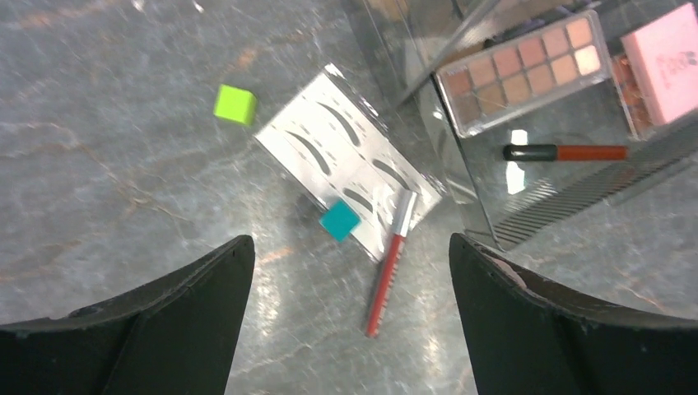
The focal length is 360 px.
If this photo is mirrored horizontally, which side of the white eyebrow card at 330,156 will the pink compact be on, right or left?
left
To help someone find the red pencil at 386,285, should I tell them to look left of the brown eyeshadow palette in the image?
yes
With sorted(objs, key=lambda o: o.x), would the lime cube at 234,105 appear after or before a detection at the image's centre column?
before
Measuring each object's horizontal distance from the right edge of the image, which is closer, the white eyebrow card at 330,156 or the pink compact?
the pink compact
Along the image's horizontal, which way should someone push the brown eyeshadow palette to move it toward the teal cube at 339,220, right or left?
left
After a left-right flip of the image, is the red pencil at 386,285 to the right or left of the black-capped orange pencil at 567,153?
right
